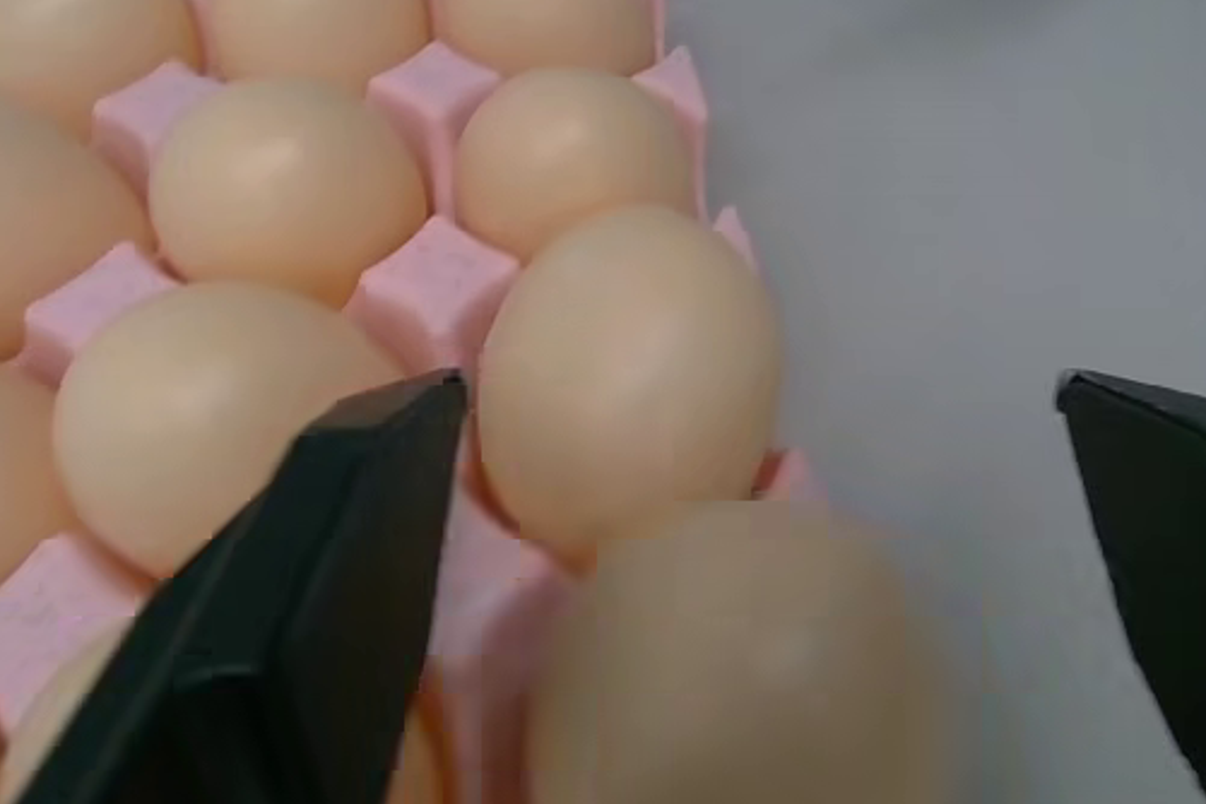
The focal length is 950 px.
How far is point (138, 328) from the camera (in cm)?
10.7
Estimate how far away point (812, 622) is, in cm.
8.9
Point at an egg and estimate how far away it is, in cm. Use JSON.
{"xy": [629, 381], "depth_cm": 10.7}
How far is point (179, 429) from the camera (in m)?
0.103
